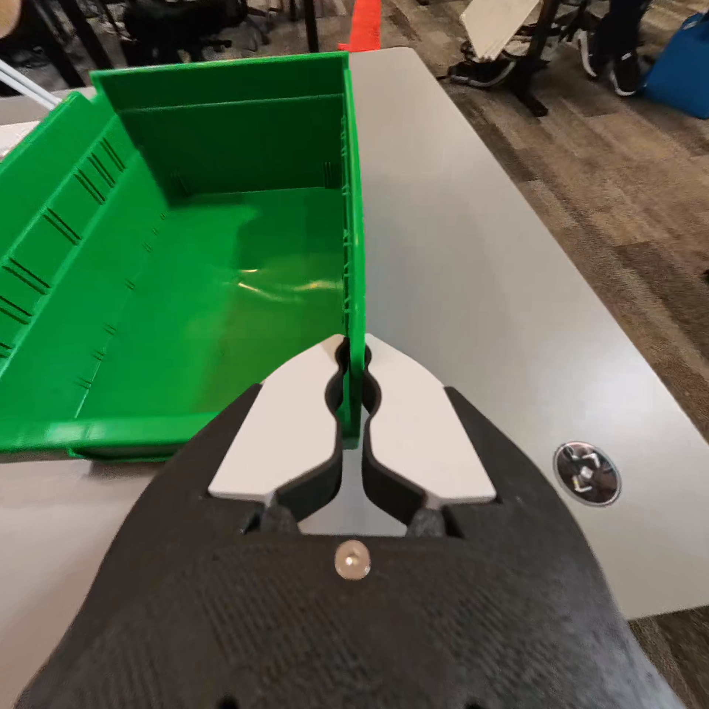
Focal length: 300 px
Prompt: What depth would a depth sensor at the camera report for pixel <263, 65>? (in inches) A rough figure will do. Return JSON.
Response: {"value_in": 9}

Prompt: What is the depth value of pixel <79, 305>? (in inches) A rough figure will do. Return JSON.
Response: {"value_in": 8}

Prompt: From this vantage point, how far off is pixel <264, 381>? (in inches) A rough figure will do. Return JSON.
Response: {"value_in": 4}

